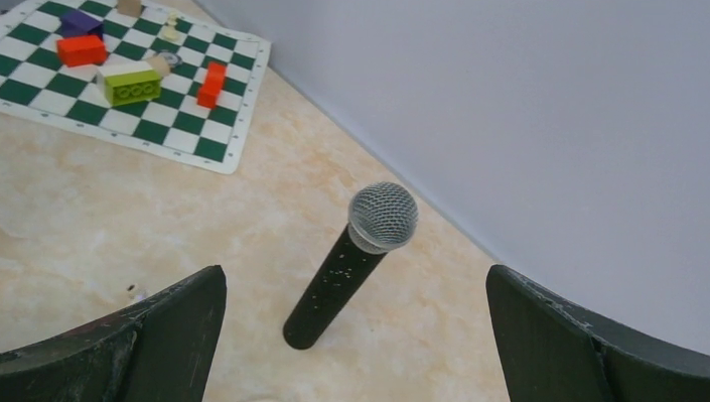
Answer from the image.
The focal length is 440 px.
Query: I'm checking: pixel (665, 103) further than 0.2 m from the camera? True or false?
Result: True.
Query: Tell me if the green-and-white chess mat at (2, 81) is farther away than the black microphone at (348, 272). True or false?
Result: True.
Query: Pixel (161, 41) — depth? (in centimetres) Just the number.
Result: 68.4
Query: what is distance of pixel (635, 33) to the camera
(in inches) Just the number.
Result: 18.4
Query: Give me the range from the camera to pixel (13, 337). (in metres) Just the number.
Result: 0.364
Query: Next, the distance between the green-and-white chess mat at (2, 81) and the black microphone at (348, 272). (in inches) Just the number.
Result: 19.2
